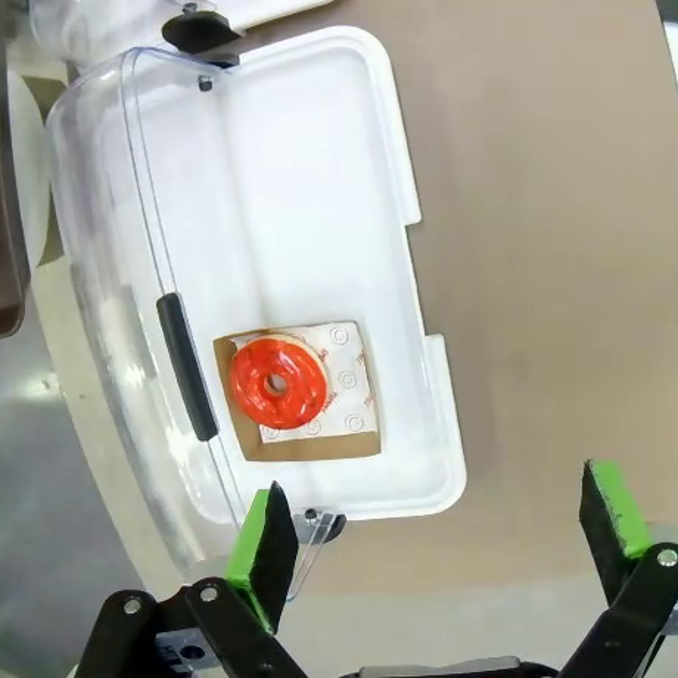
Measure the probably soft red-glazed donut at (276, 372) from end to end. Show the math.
True size ≈ 8.9 cm
Endpoints: (271, 336), (286, 429)
Apparent size = √((286 - 271)² + (429 - 336)²) = 94 px
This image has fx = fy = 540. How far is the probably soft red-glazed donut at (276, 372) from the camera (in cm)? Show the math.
Depth = focal length · true size / apparent size = 540 · 8.9 / 94 = 51.1 cm
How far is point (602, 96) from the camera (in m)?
0.41
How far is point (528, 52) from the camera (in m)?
0.41
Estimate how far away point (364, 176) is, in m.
0.45
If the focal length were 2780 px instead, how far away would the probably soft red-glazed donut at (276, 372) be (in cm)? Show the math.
Depth = focal length · true size / apparent size = 2780 · 8.9 / 94 = 263.2 cm
